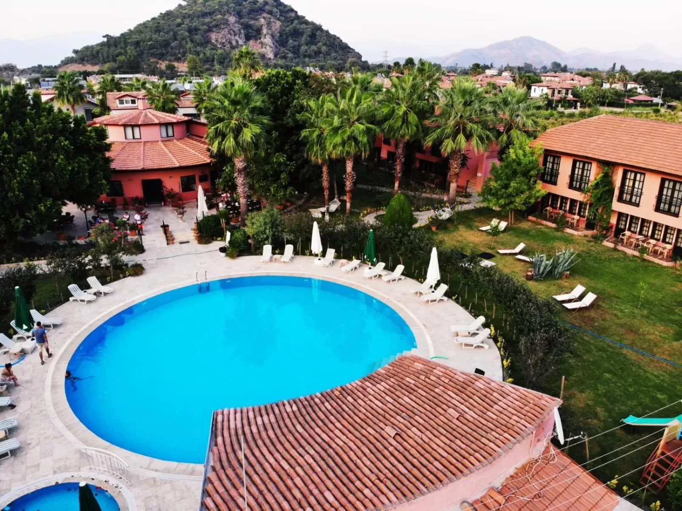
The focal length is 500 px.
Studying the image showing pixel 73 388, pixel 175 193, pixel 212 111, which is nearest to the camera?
pixel 73 388

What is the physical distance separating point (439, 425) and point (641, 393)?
377 inches

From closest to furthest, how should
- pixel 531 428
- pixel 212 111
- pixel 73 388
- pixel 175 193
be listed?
pixel 531 428, pixel 73 388, pixel 212 111, pixel 175 193

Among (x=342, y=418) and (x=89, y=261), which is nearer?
(x=342, y=418)

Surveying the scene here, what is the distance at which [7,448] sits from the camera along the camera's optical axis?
13.1 m

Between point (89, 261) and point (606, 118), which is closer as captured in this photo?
point (89, 261)

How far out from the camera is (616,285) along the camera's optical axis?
2387 cm

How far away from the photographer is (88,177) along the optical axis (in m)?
27.7

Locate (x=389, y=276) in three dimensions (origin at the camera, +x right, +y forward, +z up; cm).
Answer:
(236, 2428, -103)

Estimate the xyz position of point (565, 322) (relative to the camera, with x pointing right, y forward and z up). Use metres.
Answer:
(8.79, 19.58, -2.62)

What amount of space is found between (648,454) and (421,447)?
26.3 ft

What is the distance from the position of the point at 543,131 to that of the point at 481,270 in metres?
21.5

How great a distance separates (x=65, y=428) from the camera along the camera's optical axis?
14.4 m

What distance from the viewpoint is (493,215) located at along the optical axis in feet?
113

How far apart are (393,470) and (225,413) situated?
3909 millimetres

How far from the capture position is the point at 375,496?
863cm

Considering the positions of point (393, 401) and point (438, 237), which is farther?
point (438, 237)

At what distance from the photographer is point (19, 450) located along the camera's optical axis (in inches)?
531

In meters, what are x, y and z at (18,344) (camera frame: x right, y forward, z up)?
(-11.71, 18.17, -3.24)

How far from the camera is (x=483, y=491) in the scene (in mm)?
9603

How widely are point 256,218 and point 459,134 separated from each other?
566 inches

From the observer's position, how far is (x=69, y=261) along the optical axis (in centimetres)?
2285

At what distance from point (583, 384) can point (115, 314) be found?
726 inches
